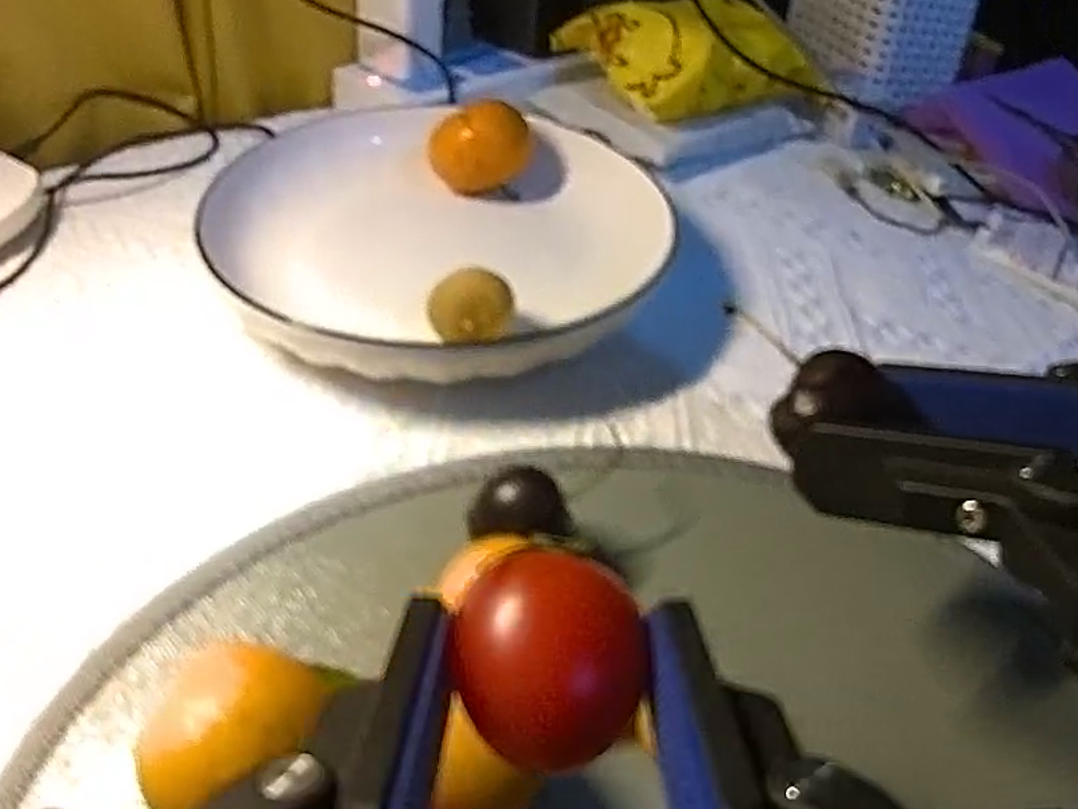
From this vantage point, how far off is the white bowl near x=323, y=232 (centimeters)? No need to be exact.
The white bowl near x=323, y=232 sits about 31 centimeters away.
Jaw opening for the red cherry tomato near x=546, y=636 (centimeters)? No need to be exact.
I'd put it at 3 centimeters.
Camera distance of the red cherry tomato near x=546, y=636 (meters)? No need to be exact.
It's roughly 0.11 meters from the lens.
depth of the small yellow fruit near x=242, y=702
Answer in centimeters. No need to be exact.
Looks like 13 centimeters.
